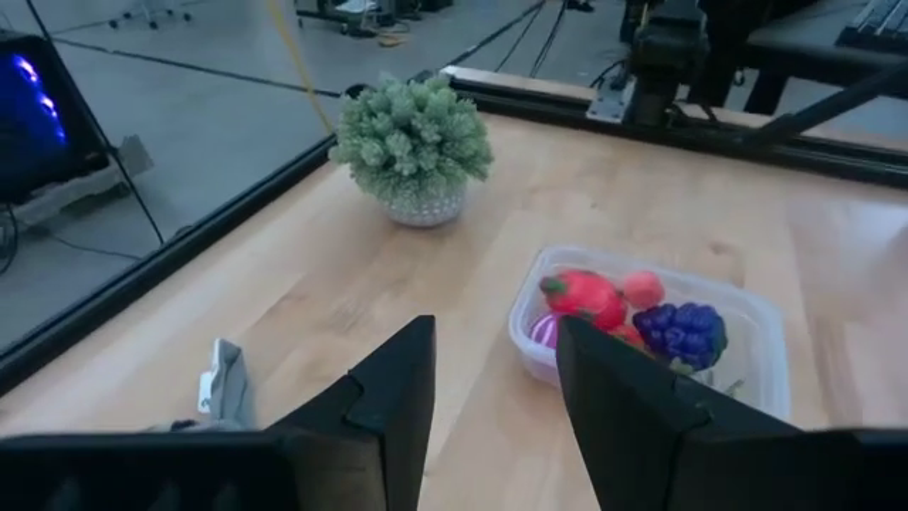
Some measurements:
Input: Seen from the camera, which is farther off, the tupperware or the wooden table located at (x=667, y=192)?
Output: wooden table
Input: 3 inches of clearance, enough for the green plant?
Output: no
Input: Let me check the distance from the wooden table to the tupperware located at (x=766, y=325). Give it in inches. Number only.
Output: 10.5
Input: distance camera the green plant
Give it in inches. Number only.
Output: 16.1
